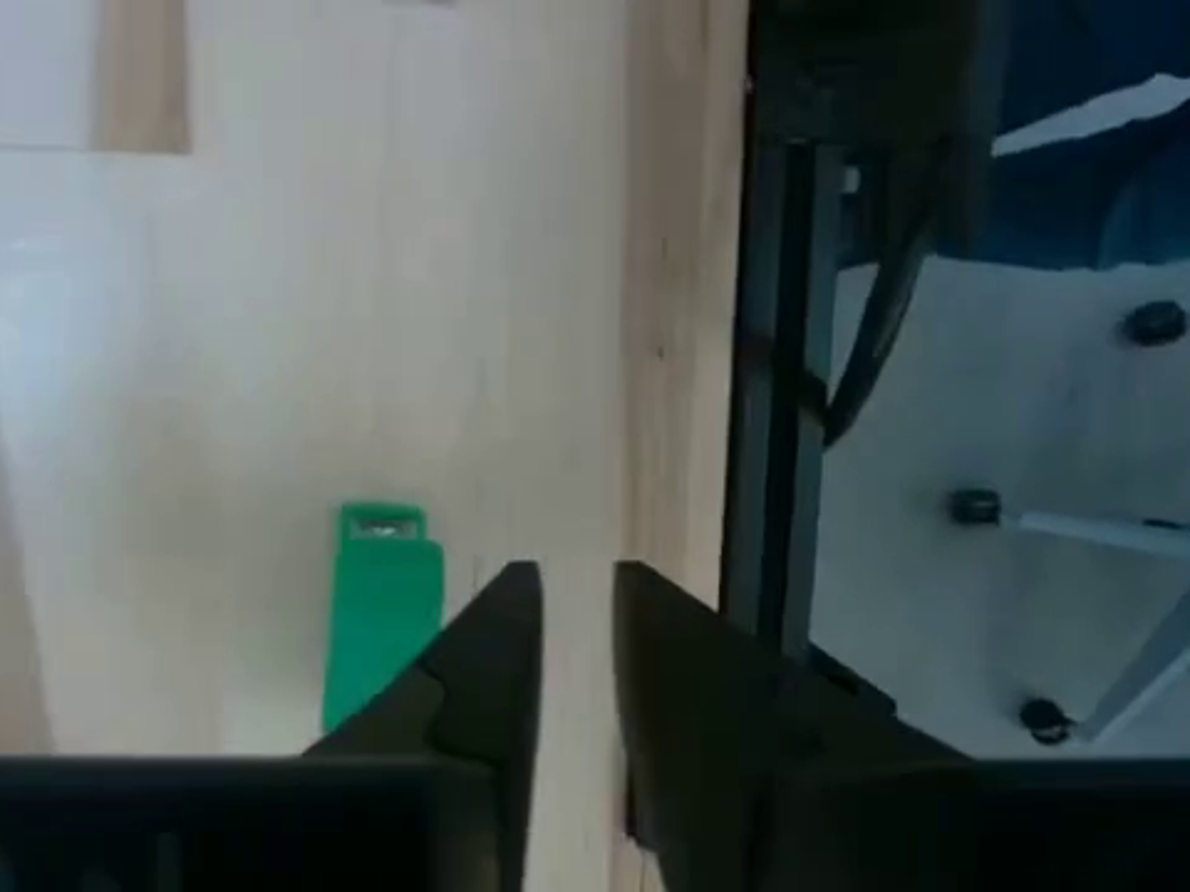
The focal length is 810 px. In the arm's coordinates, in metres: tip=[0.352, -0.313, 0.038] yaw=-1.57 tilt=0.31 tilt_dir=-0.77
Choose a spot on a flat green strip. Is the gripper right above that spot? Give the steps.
Flat green strip: at (383, 618)
Going straight down, the gripper lands at: (508, 523)
Offset right in the image ≈ -0.025 m
Offset up in the image ≈ -0.010 m
Image right, in the arm's axes = (cos(yaw), sin(yaw)) = (cos(-1.57), sin(-1.57)) = (0.001, -1.000)
Image up, in the arm's axes = (-sin(yaw), cos(yaw)) = (1.000, 0.001)
Move = offset right * image right + offset up * image up = -0.025 * (0.001, -1.000) + (-0.010) * (1.000, 0.001) = (-0.010, 0.025) m
New position = tip + move = (0.352, -0.313) + (-0.010, 0.025) = (0.342, -0.288) m
Distance to move = sqrt((-0.010)^2 + 0.025^2) = 0.027 m
Lined up (within 0.02 m)? 0.027 >= 0.02, so no
